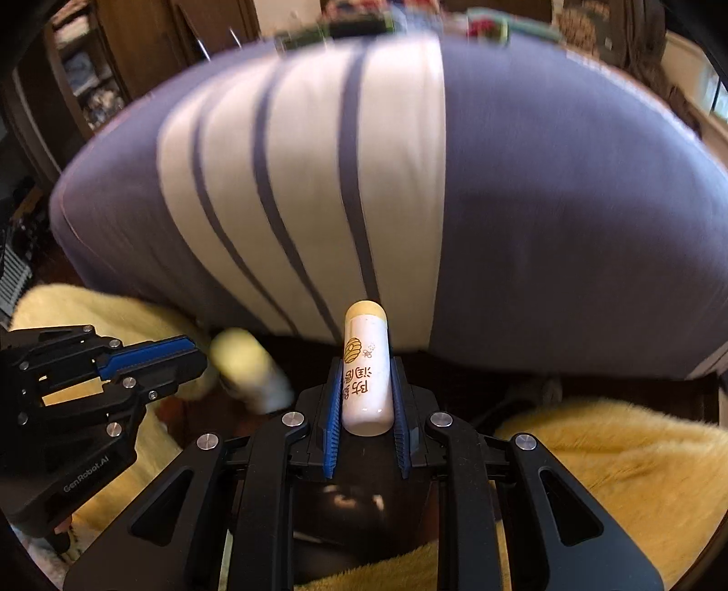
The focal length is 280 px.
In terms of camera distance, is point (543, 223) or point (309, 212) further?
point (309, 212)

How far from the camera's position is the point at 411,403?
8.4 centimetres

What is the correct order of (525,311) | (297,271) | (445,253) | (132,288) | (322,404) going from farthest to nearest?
(132,288), (297,271), (525,311), (445,253), (322,404)

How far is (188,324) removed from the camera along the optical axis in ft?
1.277

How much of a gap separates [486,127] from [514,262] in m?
0.073

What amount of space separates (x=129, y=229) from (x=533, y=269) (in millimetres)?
344

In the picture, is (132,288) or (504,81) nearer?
(504,81)

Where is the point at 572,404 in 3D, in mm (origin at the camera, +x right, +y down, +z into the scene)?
(236, 118, 235)

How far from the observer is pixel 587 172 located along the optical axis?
0.093 meters

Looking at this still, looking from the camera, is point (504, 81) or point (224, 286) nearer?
point (504, 81)

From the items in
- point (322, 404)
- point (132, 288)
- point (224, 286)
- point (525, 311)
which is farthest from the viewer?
point (132, 288)

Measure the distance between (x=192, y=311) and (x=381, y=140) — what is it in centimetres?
35.4

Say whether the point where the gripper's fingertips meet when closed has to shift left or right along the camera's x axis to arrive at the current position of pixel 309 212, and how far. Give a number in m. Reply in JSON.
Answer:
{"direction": "left", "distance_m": 0.031}

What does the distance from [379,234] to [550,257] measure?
95 millimetres

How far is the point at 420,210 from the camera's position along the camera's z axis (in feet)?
0.428

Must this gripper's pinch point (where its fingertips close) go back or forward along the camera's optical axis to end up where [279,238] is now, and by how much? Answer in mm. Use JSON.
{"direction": "forward", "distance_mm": 46}

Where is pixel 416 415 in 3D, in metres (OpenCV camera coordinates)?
(0.016, 0.035, 0.078)

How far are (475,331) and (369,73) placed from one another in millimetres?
198

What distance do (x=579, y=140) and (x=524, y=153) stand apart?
0.121 feet

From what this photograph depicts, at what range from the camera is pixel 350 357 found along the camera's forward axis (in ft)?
0.370

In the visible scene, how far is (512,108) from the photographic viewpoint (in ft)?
0.322

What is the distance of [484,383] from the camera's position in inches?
18.09

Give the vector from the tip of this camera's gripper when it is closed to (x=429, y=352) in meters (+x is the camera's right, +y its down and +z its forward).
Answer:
(0.070, 0.020, 0.161)

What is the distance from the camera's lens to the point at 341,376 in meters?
0.108

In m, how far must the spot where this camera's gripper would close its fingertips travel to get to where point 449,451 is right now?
0.071

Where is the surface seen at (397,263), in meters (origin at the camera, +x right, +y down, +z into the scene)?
(0.021, -0.022, 0.169)

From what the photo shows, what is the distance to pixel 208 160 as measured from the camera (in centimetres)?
14.2
